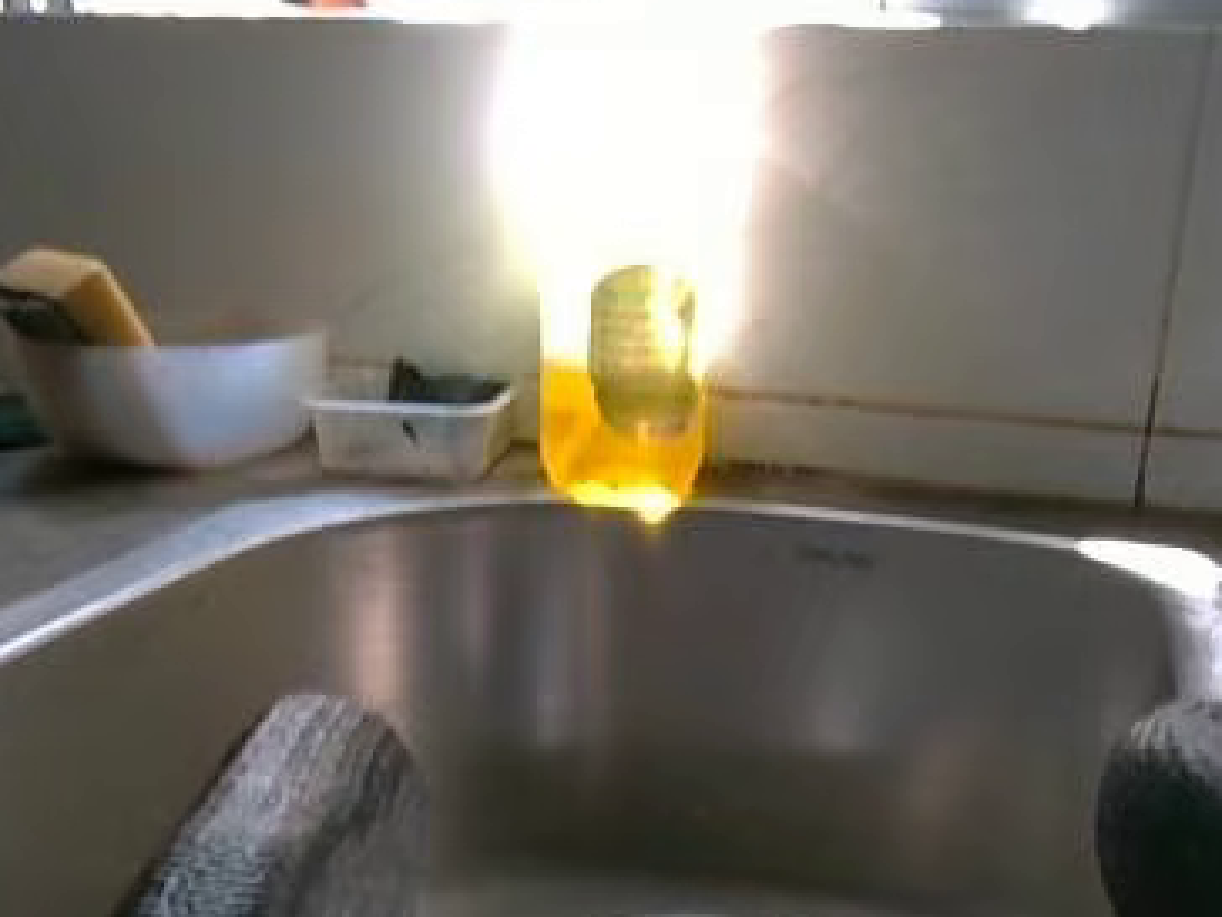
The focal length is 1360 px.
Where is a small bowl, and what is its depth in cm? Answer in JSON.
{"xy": [125, 404], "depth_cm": 56.5}
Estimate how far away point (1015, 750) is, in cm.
55.8
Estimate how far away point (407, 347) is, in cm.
65.3
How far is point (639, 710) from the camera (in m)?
0.589
